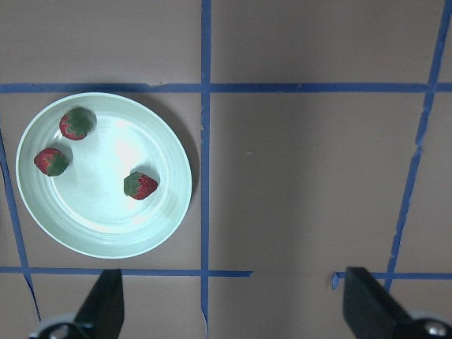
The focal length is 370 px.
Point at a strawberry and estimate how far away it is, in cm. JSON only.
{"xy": [139, 185], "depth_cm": 40.7}
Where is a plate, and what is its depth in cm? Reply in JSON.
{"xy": [81, 206], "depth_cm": 44.5}
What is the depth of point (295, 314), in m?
0.498
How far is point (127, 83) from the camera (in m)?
0.396
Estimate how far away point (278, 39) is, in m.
0.375
